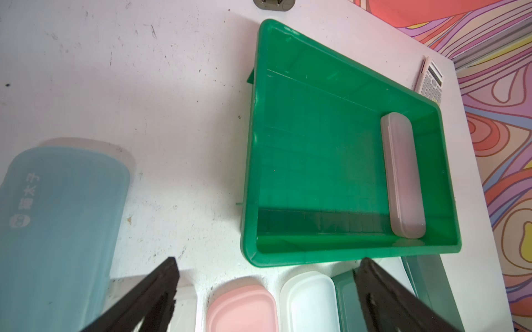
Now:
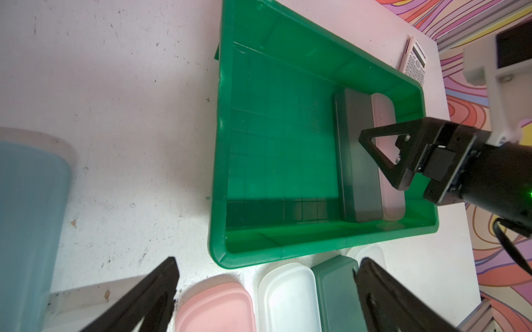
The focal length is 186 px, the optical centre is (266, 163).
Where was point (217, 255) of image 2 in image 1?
[249, 253]
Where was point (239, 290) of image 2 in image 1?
[264, 292]
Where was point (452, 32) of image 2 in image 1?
[469, 51]
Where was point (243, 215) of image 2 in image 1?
[268, 222]
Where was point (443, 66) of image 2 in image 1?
[461, 84]
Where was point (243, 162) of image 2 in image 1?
[268, 173]
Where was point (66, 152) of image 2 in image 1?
[127, 160]
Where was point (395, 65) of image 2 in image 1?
[411, 85]
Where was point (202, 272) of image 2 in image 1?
[231, 273]
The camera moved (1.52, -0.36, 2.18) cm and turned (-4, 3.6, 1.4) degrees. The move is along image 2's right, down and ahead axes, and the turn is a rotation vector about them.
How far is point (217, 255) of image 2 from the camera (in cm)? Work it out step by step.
In image 1: (249, 253)
Lens distortion: small
Without the rotation = (249, 253) rotated by (4, -3.6, -1.4) degrees = (240, 239)
Parallax in x = 240 - 217 = 23 px
Pixels from centre = 240 - 266 = -26 px
Depth = (focal length * move right - pixels from centre * move ahead) / parallax = (186 * 1.52 - (-26) * 2.18) / 23 = (282.72 - (-56.68)) / 23 = 339.4 / 23 = 14.8 cm
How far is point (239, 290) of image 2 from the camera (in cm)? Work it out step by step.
In image 1: (264, 292)
Lens distortion: small, but non-square pixels can throw off triangulation
Depth ≈ 19.1 cm
